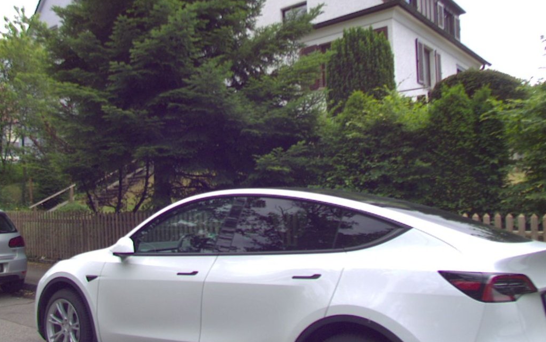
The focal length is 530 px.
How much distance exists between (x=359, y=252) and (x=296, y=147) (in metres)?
5.14

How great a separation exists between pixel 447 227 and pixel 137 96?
6.90 metres

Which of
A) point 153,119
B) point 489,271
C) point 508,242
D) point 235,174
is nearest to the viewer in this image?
point 489,271

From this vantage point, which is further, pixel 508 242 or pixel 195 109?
pixel 195 109

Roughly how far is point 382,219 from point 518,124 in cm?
489

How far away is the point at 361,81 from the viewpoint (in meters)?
14.5

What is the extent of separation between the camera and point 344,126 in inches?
363

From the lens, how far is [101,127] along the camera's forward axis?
8918 millimetres

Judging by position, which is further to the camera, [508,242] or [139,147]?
[139,147]

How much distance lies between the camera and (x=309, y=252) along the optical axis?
3.52m

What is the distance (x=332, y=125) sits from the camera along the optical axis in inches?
373

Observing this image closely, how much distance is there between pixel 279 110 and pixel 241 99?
75 centimetres

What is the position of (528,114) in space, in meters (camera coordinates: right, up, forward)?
(3.32, 0.72, 7.50)

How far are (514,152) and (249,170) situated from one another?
186 inches

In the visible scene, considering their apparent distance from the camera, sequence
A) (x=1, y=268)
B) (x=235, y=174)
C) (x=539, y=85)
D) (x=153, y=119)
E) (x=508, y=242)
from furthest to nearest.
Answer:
(x=235, y=174), (x=153, y=119), (x=1, y=268), (x=539, y=85), (x=508, y=242)

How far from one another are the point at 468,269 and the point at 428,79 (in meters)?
18.0

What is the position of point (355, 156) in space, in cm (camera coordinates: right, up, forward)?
(130, 22, 886)

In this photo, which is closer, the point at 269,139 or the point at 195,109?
the point at 195,109

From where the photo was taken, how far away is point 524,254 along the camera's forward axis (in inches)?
120

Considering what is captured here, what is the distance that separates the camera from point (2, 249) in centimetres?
792

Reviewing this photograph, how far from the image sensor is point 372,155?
879cm

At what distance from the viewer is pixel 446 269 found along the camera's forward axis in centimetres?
305

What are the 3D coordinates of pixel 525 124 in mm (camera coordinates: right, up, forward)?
(3373, 595, 7686)
